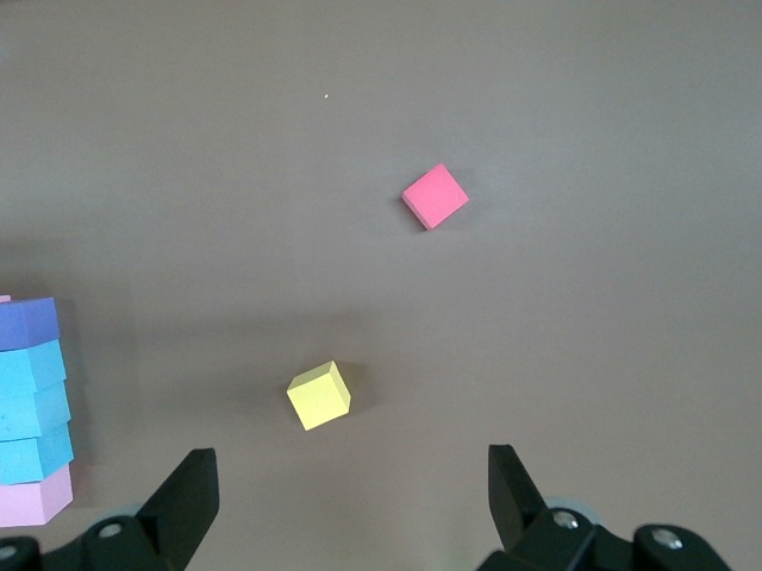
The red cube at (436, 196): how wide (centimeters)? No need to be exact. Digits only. 6
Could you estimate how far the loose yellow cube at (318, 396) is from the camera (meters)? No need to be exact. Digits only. 0.60
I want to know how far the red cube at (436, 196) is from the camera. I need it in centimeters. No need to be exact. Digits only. 58
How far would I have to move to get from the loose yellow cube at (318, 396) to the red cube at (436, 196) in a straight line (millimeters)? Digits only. 297
